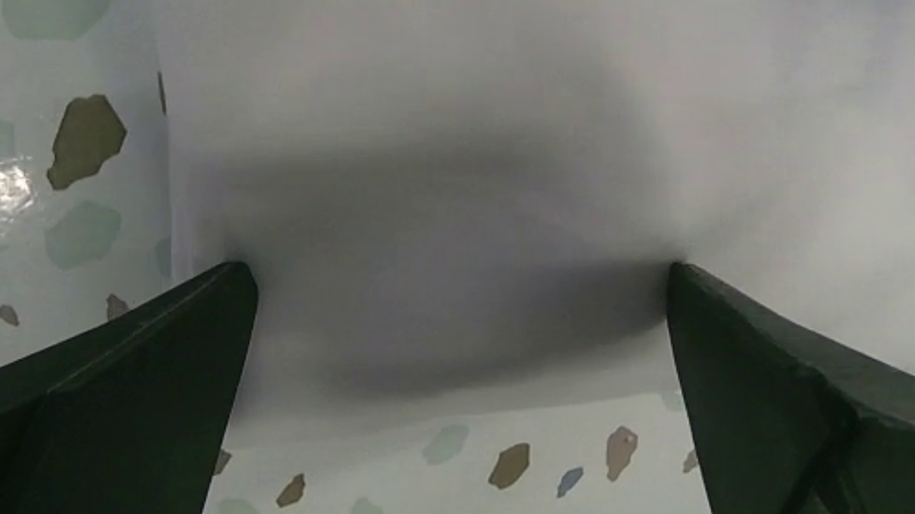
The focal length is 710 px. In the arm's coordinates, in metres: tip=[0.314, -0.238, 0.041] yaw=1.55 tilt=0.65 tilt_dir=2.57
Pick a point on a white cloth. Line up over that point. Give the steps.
White cloth: at (547, 8)
Spot straight below the gripper: (420, 232)
Error right in the picture ≈ 0.030 m
Error up in the picture ≈ 0.053 m
Picture right, in the arm's axes = (cos(yaw), sin(yaw)) = (cos(1.55), sin(1.55)) = (0.021, 1.000)
Picture up, in the arm's axes = (-sin(yaw), cos(yaw)) = (-1.000, 0.021)
Move = error right · picture right + error up · picture up = 0.030 · (0.021, 1.000) + 0.053 · (-1.000, 0.021) = (-0.052, 0.031) m
New position = tip + move = (0.314, -0.238) + (-0.052, 0.031) = (0.262, -0.207) m
Length of the move = √((-0.052)² + 0.031²) = 0.061 m
Already lined up (within 0.02 m)? 0.061 ≥ 0.02, so no
